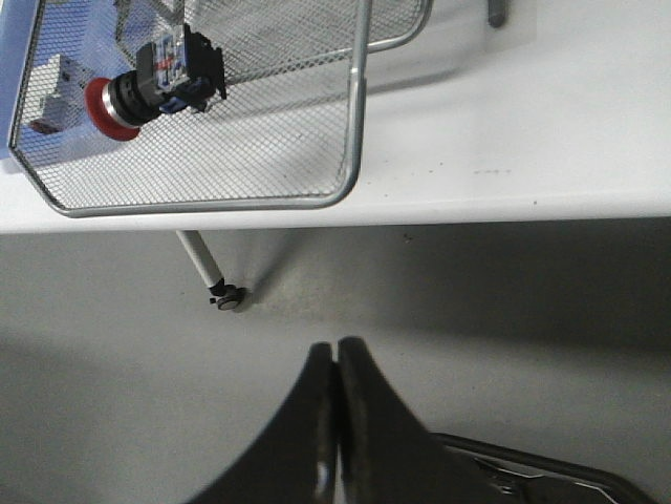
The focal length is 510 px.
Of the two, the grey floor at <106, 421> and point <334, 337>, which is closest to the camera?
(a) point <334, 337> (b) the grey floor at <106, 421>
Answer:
(a)
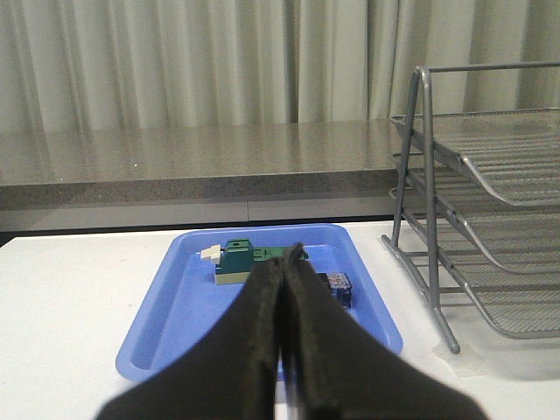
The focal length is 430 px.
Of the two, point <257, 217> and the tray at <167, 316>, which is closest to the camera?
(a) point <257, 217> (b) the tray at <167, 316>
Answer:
(b)
